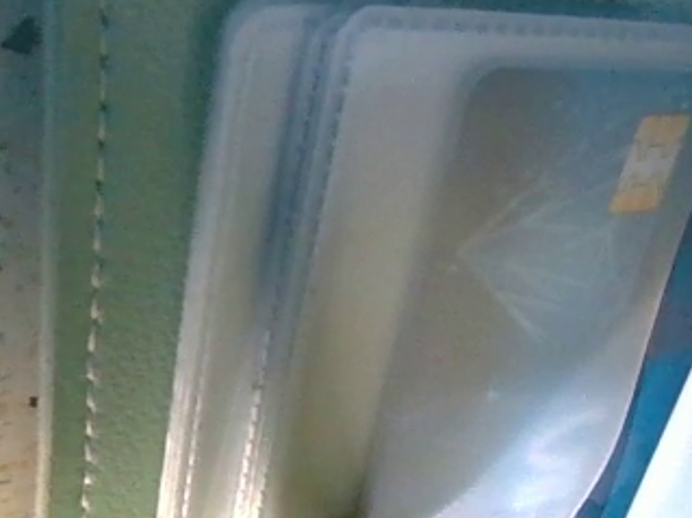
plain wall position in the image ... Can't see any plain wall
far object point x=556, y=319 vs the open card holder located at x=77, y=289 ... Point x=556, y=319
